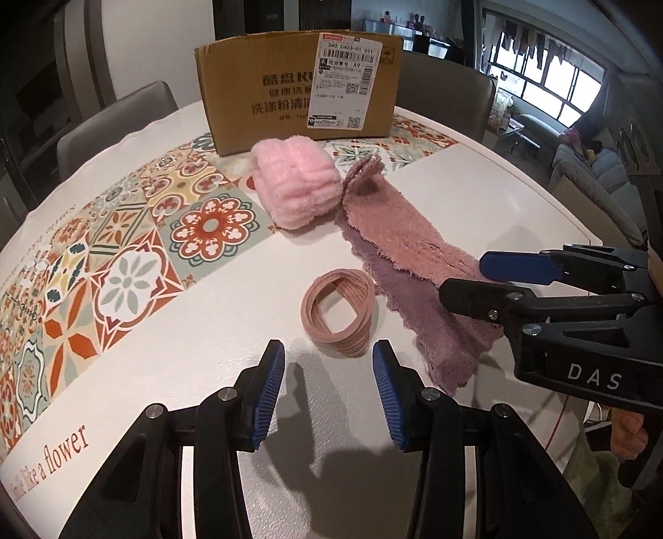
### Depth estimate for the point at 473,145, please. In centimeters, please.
32.2

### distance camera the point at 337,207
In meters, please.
0.203

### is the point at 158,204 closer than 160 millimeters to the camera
Nope

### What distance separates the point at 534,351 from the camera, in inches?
2.2

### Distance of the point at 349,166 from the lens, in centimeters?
25.6

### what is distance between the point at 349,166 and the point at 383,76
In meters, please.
0.130

